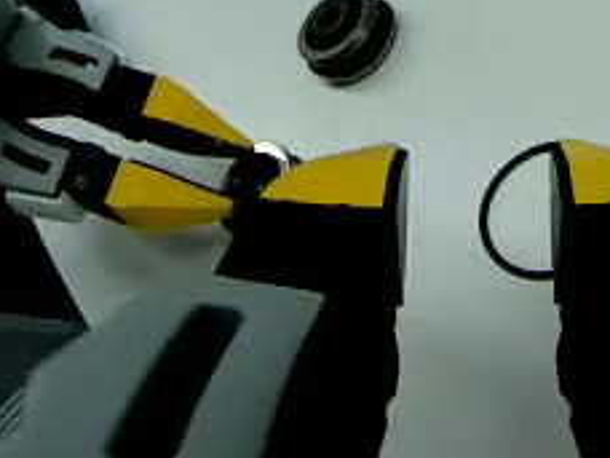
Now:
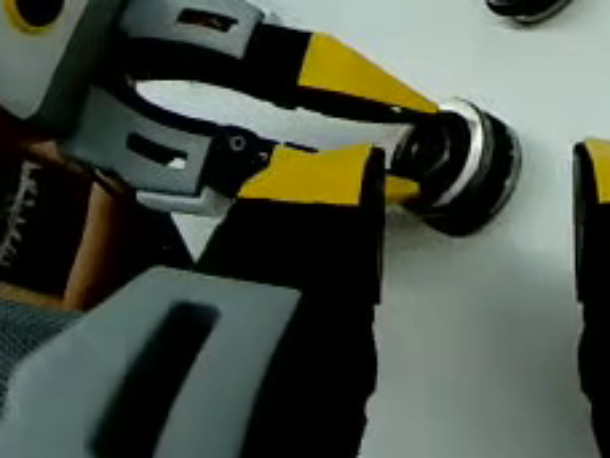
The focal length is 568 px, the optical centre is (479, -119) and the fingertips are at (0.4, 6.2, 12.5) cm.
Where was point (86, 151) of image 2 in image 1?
out of view
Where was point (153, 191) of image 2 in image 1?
[21, 192]
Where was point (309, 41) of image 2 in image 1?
[153, 82]
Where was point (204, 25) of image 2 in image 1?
[70, 61]
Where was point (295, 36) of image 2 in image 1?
[143, 77]
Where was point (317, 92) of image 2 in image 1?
[157, 122]
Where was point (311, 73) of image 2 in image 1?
[153, 107]
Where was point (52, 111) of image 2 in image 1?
out of view
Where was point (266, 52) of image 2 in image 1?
[118, 88]
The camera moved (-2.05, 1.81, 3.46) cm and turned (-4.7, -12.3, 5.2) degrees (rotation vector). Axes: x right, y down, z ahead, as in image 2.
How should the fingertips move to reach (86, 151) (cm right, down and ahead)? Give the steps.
In image 1: out of view, so can't triangulate
Depth ≈ 14.1 cm
Right of the camera ≈ -13.2 cm
Down from the camera ≈ 9.1 cm
Offset = (right, down, depth) - fingertips = (-13.2, 9.1, 14.1) - (0.4, 6.2, 12.5) = (-13.6, 2.9, 1.6) cm
Would the fingertips close on that exact spot? no
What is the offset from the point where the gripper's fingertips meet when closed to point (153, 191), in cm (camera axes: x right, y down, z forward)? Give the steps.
In image 1: (21, 192)
Lens distortion: too large to triangulate
Depth ≈ 13.9 cm
Right of the camera ≈ -10.4 cm
Down from the camera ≈ 9.9 cm
Offset = (right, down, depth) - fingertips = (-10.4, 9.9, 13.9) - (0.4, 6.2, 12.5) = (-10.8, 3.7, 1.4) cm
Would the fingertips close on that exact spot? no
